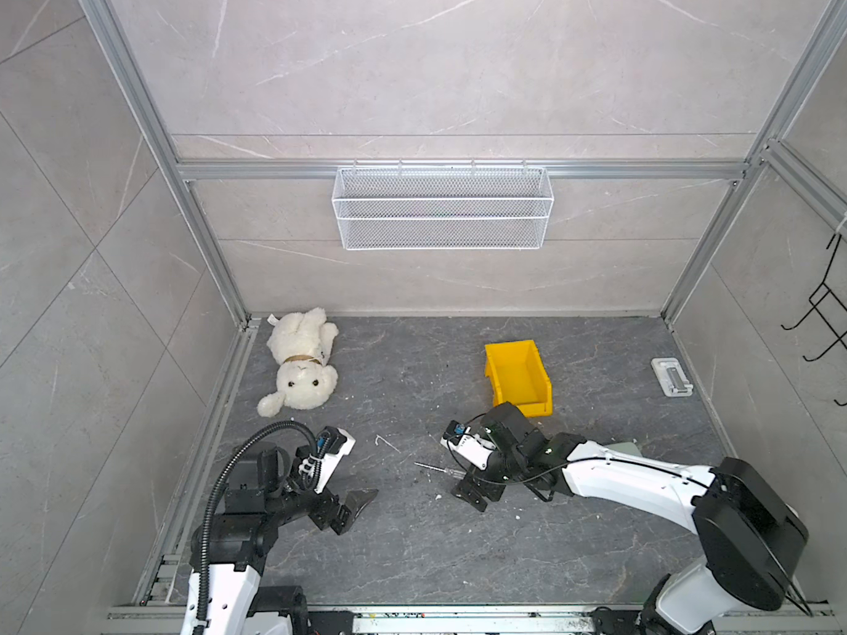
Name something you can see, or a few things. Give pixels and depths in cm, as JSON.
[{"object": "small metal hex key", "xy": [388, 443], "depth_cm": 98.8}, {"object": "small white plastic tray", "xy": [668, 371], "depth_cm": 109.9}]
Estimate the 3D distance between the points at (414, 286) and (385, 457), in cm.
46.6
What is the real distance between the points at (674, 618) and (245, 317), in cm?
116.7
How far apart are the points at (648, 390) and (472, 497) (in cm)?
57.4
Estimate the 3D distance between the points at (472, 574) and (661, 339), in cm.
78.7
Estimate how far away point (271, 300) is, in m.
1.236
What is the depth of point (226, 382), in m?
1.140
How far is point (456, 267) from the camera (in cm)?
115.6
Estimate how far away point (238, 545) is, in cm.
51.4
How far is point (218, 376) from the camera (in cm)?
117.4
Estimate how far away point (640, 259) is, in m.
1.141
